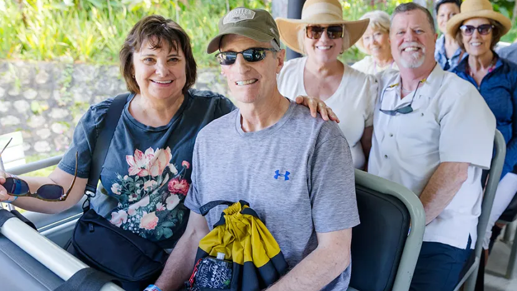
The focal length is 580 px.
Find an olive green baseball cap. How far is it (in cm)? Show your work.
Pixel: (247, 27)
Endpoints: (218, 29), (276, 25)
Size in pixels = √((276 - 218)² + (29 - 25)²) = 58 px
Real size ≈ 15.2 cm
Distance = focal length · real size / size in pixels = 580 · 15.2 / 58 = 152.0 cm
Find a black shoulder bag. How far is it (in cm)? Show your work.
Pixel: (107, 236)
Endpoints: (113, 99), (127, 290)
Size in pixels = √((127 - 113)² + (290 - 99)²) = 192 px
Real size ≈ 56.1 cm
Distance = focal length · real size / size in pixels = 580 · 56.1 / 192 = 169.5 cm
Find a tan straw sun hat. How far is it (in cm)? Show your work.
Pixel: (320, 17)
Endpoints: (277, 24), (367, 19)
Size in pixels = √((367 - 277)² + (24 - 19)²) = 90 px
Real size ≈ 35.0 cm
Distance = focal length · real size / size in pixels = 580 · 35.0 / 90 = 225.6 cm
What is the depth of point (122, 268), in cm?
164.9
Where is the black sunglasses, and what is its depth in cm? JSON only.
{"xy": [41, 192], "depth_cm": 165.9}
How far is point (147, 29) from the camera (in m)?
1.72
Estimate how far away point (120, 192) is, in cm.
174.9
